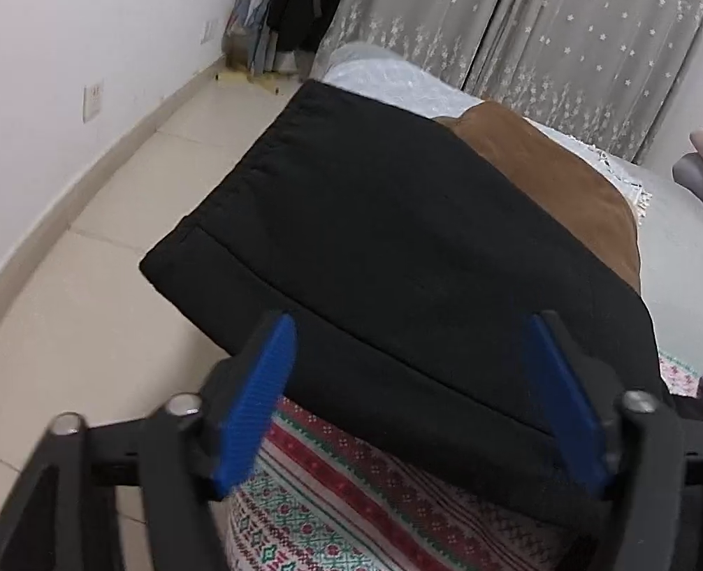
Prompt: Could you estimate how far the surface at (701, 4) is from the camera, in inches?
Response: The surface at (701, 4) appears at a camera distance of 58.0 in.

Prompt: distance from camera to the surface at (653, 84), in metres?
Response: In camera coordinates, the surface at (653, 84) has a depth of 1.864 m.

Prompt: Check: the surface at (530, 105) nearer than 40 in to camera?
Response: no

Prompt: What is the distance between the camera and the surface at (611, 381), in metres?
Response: The depth of the surface at (611, 381) is 0.075 m.

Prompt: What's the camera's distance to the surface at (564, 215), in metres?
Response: The depth of the surface at (564, 215) is 0.311 m.

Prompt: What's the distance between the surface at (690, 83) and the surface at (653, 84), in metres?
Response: The direct distance between the surface at (690, 83) and the surface at (653, 84) works out to 0.314 m.

